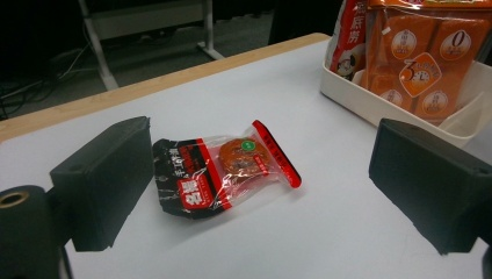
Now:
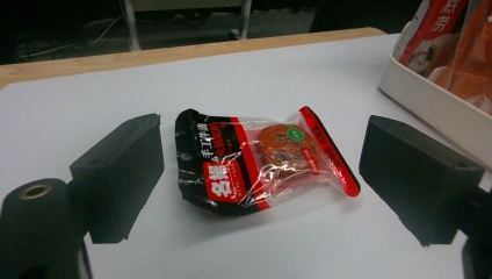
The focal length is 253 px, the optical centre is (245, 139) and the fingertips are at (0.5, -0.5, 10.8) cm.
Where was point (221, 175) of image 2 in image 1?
[192, 188]
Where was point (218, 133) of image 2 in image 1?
[187, 154]
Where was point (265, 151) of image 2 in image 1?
[224, 164]
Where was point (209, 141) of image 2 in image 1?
[180, 162]
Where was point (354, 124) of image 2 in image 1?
[300, 127]
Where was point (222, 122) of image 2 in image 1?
[189, 145]
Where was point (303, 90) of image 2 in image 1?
[257, 103]
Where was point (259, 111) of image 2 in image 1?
[221, 128]
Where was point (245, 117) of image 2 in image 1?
[208, 137]
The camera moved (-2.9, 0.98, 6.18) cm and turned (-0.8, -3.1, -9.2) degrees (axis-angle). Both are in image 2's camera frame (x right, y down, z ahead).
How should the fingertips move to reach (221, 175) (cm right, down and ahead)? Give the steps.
Same point in image 1: (192, 188)
Lens distortion: small
With the camera's turn undone = (192, 188) rotated by (0.8, 3.1, 9.2) degrees = (199, 176)
Parallax in x = 199 − 221 = -22 px
Pixels from centre = 199 − 245 = -46 px
Depth = (focal length × move right − pixels from centre × move ahead) / parallax = (253 × (-2.9) − (-46) × 6.18) / (-22) = (-733.7 − (-284.28)) / (-22) = -449.42 / (-22) = 20.4 cm
Right of the camera = (x − centre x) × depth / focal length = (221 − 245) × 20.4 / 253 = -1.9 cm
Down from the camera = (y − centre y) × depth / focal length = (175 − 139) × 20.4 / 253 = 2.9 cm
Offset = (right, down, depth) − fingertips = (-1.9, 2.9, 20.4) − (0.5, -0.5, 10.8) = (-2.4, 3.4, 9.6) cm
Between the fingers? no
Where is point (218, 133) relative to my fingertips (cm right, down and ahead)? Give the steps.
Same point in image 1: (187, 154)
Lens distortion: small
With the camera's turn undone = (187, 154) rotated by (0.8, 3.1, 9.2) degrees = (200, 142)
Parallax in x = 200 − 218 = -18 px
Pixels from centre = 200 − 245 = -45 px
Depth = (focal length × move right − pixels from centre × move ahead) / parallax = (253 × (-2.9) − (-45) × 6.18) / (-18) = (-733.7 − (-278.1)) / (-18) = -455.6 / (-18) = 25.3 cm
Right of the camera = (x − centre x) × depth / focal length = (218 − 245) × 25.3 / 253 = -2.7 cm
Down from the camera = (y − centre y) × depth / focal length = (133 − 139) × 25.3 / 253 = -0.6 cm
Offset = (right, down, depth) − fingertips = (-2.7, -0.6, 25.3) − (0.5, -0.5, 10.8) = (-3.2, -0.1, 14.5) cm
Between the fingers? no
